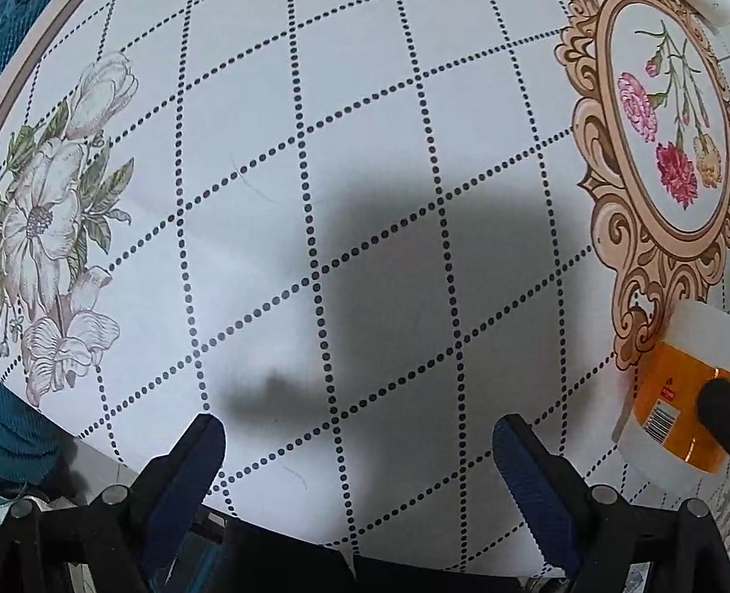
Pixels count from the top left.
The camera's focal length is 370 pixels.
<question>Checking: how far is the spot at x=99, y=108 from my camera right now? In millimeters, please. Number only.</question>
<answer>141</answer>
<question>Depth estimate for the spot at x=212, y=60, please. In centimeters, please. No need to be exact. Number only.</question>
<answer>15</answer>
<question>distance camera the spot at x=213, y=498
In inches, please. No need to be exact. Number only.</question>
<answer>6</answer>
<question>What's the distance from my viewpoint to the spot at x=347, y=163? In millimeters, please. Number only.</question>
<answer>153</answer>
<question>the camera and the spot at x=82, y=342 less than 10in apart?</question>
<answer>Yep</answer>
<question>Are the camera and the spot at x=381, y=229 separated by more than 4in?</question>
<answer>Yep</answer>
